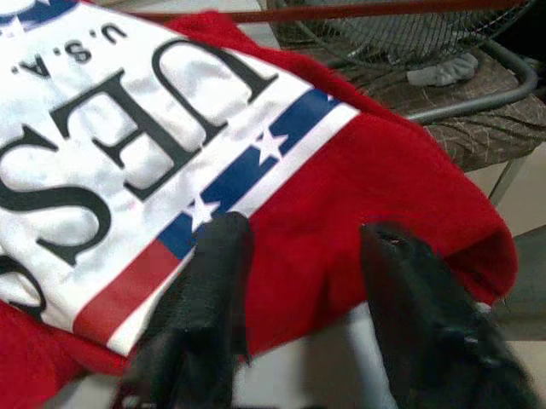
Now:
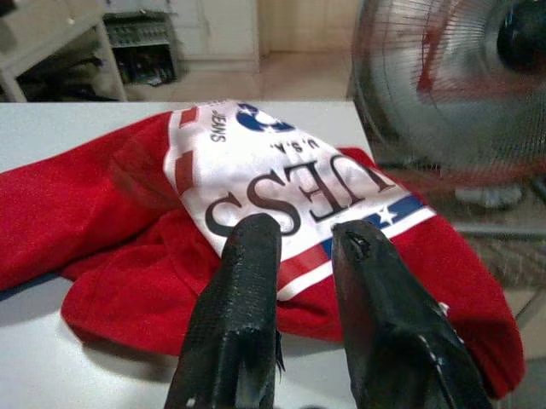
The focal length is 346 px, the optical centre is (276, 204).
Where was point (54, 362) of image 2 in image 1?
out of view
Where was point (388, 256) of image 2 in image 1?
on the gripper
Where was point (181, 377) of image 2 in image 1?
on the gripper
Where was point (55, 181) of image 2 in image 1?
out of view
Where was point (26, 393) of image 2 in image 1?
out of view
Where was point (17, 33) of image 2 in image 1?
out of view
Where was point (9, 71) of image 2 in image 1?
out of view
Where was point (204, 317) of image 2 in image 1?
on the gripper
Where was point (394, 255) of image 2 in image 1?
on the gripper
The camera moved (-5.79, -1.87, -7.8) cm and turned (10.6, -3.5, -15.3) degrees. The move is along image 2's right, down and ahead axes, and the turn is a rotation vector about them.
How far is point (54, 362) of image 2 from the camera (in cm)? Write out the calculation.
Same point in image 1: out of view, so can't triangulate
Estimated depth ≈ 19.0 cm
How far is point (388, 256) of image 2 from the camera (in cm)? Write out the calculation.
Same point in image 1: it moves with the camera, so can't triangulate
Estimated depth ≈ 7.5 cm
